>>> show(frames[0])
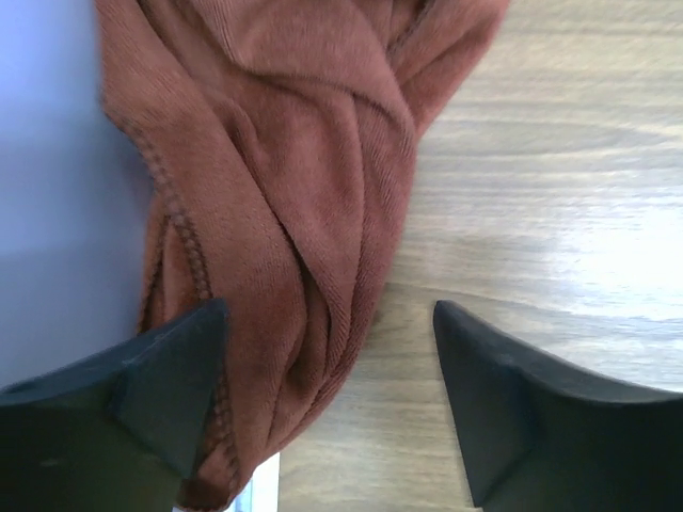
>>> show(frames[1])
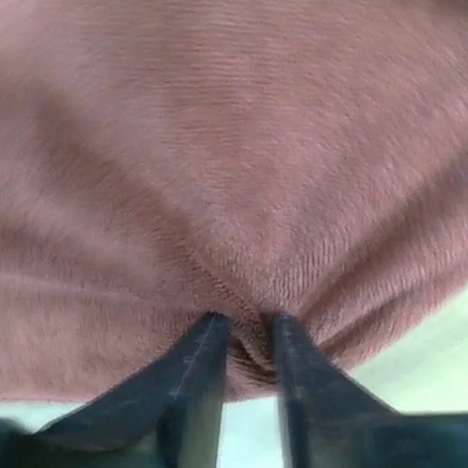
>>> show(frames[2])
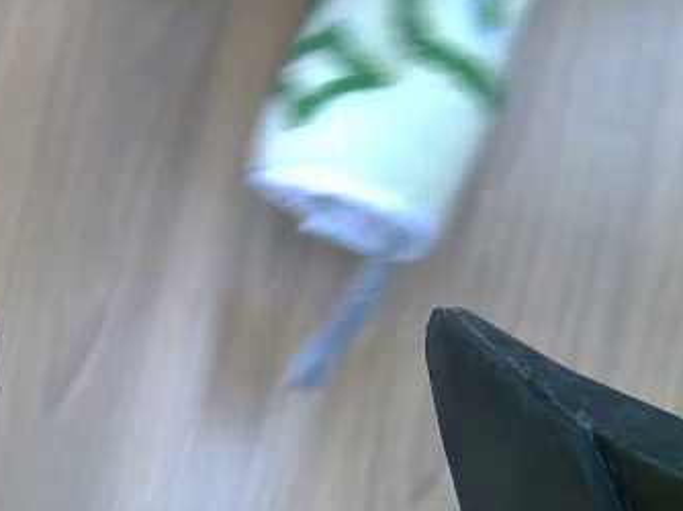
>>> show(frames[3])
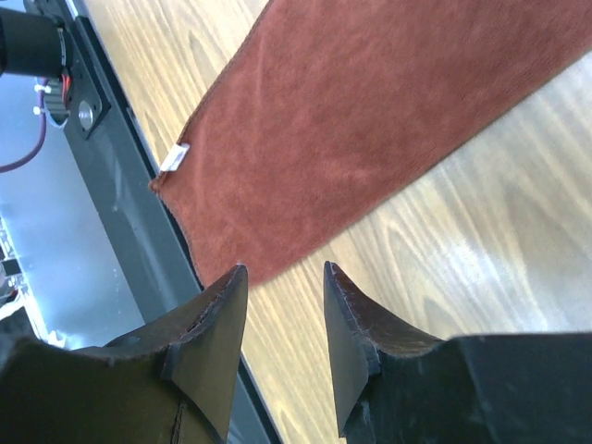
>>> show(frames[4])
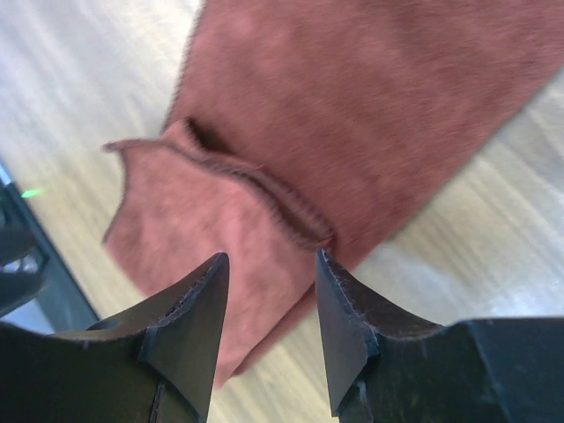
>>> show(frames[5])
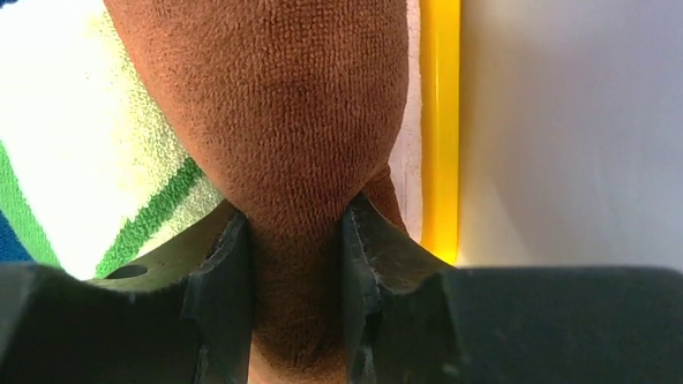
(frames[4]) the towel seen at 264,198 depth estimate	175 millimeters
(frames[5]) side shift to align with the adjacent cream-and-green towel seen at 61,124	60 millimeters to the left
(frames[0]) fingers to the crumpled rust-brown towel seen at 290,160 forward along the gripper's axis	39 millimeters
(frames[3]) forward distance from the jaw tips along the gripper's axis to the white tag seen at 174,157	166 millimeters
